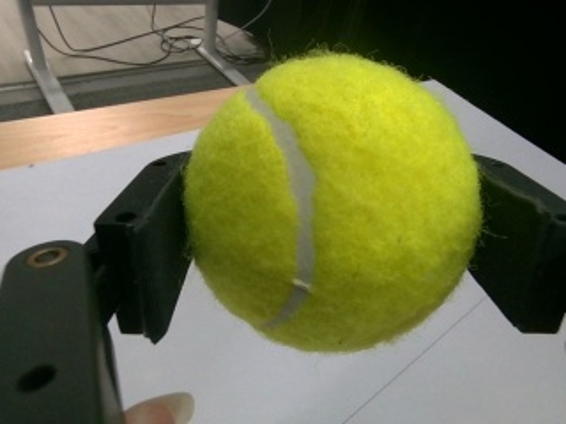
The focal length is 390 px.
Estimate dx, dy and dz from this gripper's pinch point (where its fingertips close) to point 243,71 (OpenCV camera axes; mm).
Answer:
(-213, -726, 1898)

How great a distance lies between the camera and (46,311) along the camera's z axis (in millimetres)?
60

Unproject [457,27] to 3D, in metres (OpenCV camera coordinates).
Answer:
(0.542, -0.574, 1.162)

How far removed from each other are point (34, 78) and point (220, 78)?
0.794 m

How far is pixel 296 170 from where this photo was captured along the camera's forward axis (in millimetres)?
74

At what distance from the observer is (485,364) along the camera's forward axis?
0.898ft

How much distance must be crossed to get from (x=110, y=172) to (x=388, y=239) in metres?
0.321

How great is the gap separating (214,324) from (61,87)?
5.328 feet

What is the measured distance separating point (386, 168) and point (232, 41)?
2414 mm

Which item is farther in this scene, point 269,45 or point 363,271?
point 269,45

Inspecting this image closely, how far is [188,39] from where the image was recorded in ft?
7.112

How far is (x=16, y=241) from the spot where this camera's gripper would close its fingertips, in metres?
0.258

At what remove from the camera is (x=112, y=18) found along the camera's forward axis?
86.47 inches

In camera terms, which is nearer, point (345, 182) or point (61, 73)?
point (345, 182)

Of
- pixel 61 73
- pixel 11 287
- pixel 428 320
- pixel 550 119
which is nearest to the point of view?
pixel 11 287

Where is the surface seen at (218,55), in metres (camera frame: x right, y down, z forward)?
(-0.339, -0.830, 2.048)

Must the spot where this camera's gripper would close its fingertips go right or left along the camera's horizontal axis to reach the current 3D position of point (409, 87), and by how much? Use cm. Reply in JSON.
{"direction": "right", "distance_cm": 1.8}

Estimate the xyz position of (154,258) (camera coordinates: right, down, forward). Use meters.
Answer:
(-0.026, 0.010, 0.079)

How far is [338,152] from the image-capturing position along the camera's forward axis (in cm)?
7.3

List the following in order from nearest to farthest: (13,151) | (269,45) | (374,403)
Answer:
1. (374,403)
2. (13,151)
3. (269,45)

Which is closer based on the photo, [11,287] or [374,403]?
[11,287]

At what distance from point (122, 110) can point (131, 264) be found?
1.378 feet

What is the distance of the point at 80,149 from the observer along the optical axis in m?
0.385

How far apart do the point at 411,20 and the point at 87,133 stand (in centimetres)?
125.4

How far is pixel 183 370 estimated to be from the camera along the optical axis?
9.19 inches

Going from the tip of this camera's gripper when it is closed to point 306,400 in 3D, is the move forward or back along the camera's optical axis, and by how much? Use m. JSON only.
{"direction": "forward", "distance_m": 0.125}

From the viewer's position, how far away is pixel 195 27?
2331mm
